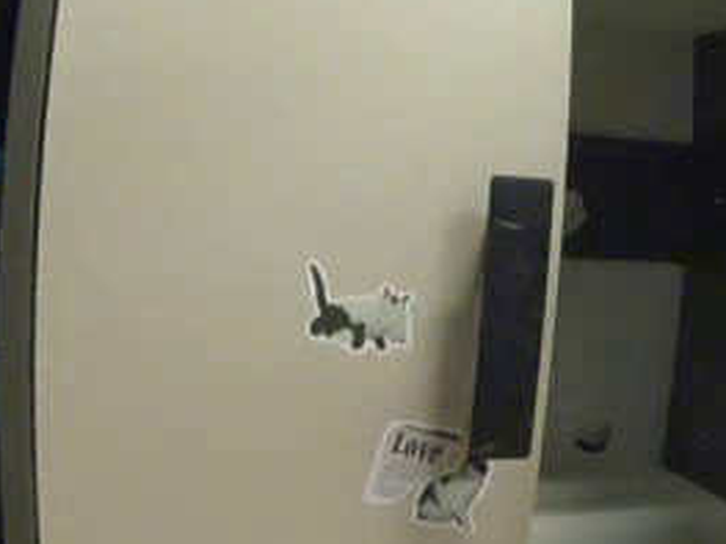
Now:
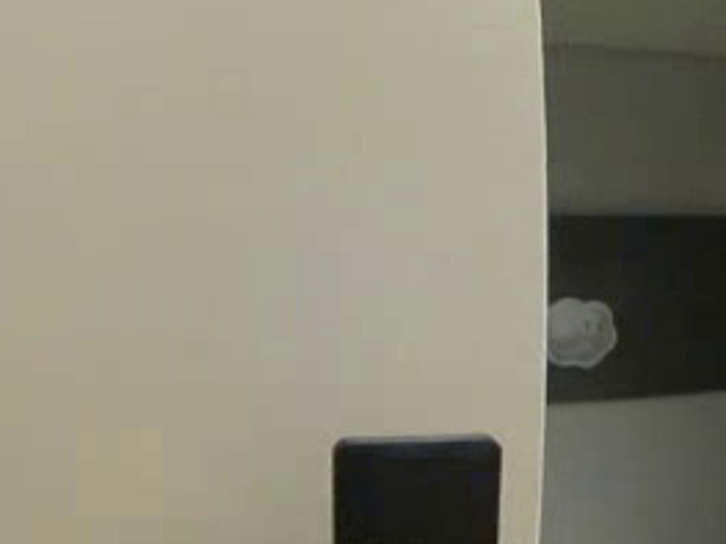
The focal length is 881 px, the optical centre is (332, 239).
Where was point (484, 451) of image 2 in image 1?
[547, 186]
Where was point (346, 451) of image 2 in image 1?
[495, 182]
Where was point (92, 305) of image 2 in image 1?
[375, 127]
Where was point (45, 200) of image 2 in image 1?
[357, 79]
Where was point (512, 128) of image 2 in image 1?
[556, 65]
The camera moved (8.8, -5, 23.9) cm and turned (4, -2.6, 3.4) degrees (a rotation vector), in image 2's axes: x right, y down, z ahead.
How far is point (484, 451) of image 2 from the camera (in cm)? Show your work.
In image 1: (547, 186)
Lens distortion: too large to triangulate
Depth ≈ 15.1 cm
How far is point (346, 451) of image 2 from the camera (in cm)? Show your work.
In image 1: (495, 182)
Lens distortion: too large to triangulate
Depth ≈ 15.2 cm
